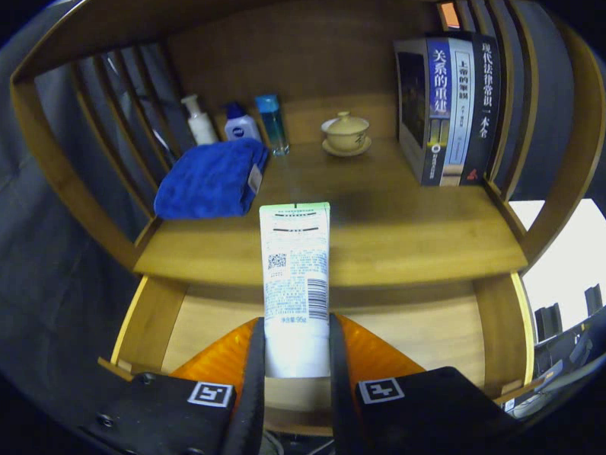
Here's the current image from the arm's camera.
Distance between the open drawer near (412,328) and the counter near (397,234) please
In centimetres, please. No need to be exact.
17 cm.
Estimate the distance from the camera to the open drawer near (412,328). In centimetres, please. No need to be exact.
32 cm.
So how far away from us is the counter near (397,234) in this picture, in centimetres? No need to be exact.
30 cm.
